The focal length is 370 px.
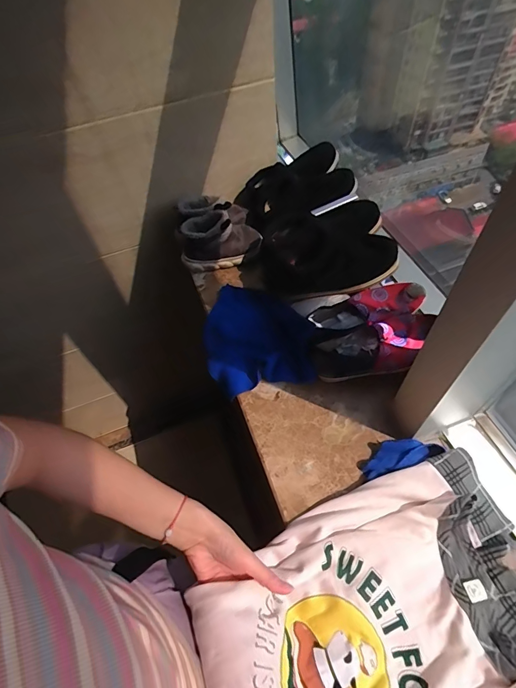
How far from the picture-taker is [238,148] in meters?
0.834

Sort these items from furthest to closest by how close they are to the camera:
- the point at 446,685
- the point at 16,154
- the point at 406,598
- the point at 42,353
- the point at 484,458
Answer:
the point at 42,353 > the point at 16,154 > the point at 484,458 > the point at 406,598 > the point at 446,685

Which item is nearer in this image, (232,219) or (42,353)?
(232,219)

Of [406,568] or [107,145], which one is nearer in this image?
[406,568]

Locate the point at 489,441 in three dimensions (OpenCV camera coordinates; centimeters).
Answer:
(36.8, 15.4, 58.7)

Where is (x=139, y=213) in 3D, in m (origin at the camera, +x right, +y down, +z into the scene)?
(-0.282, -0.311, 0.883)

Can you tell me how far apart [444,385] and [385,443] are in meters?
0.181

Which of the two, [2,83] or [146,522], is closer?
[146,522]

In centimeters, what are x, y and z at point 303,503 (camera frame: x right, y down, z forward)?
(6.8, 24.0, 55.5)

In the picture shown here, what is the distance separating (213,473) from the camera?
1427mm

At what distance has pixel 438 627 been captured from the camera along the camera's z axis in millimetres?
447

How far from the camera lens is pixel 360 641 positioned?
1.440 feet

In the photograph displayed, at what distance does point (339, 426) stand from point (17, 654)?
1.650 ft

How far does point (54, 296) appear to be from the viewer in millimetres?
1021

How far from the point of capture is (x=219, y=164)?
2.823 ft

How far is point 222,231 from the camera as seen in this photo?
31.49 inches

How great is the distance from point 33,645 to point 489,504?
551 millimetres

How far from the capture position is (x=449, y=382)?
1.402 ft

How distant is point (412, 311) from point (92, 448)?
1.771ft

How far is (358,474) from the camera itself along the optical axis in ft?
1.898

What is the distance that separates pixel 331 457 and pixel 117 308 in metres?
0.766

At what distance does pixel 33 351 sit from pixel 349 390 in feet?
3.246

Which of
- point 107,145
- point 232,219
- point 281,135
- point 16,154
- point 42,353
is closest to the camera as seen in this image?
point 16,154
